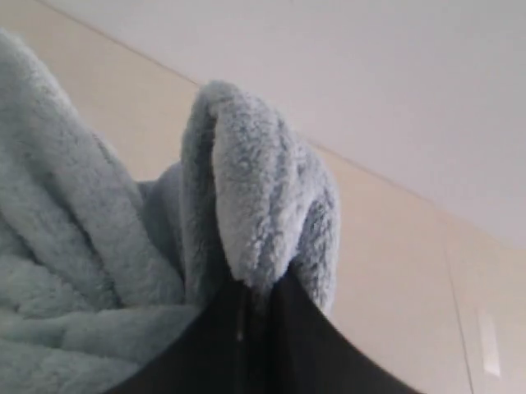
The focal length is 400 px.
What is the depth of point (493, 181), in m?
0.508
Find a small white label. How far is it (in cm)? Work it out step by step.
Position in the image: (486, 324)
Endpoints: (485, 311), (492, 374)
Size in pixels = √((492 − 485)² + (374 − 311)²) = 63 px
True size ≈ 7.0 cm
Distance = focal length × true size / size in pixels = 400 × 7.0 / 63 = 44.4 cm
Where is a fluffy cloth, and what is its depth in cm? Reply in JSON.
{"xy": [271, 196], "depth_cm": 10.5}
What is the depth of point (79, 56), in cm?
32.7
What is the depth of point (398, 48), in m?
0.357
